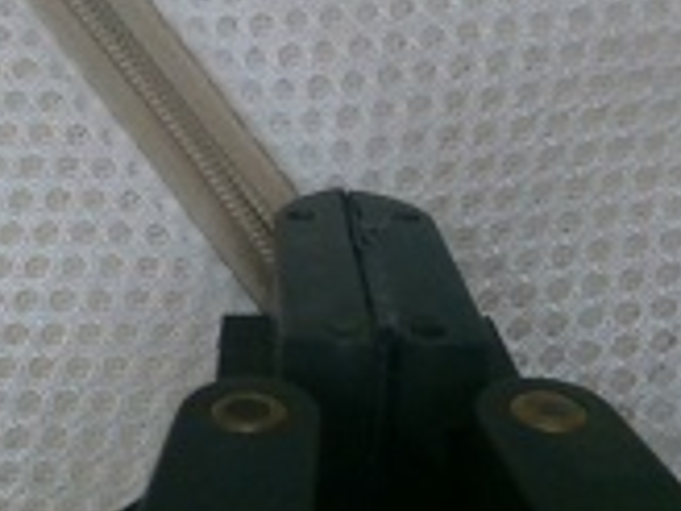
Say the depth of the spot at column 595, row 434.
roughly 7.2 centimetres

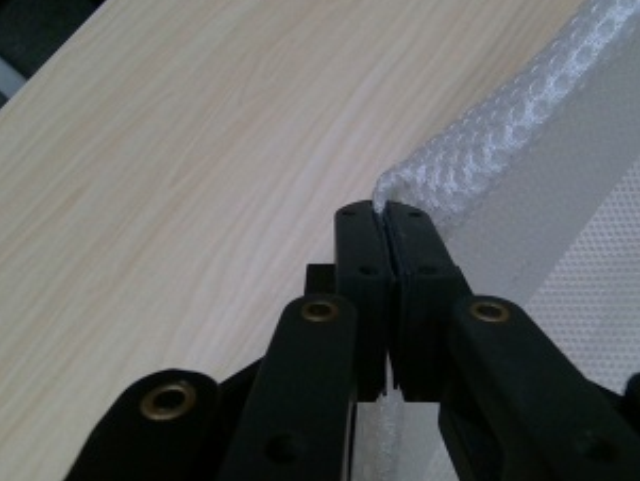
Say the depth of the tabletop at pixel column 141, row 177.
roughly 31.8 centimetres

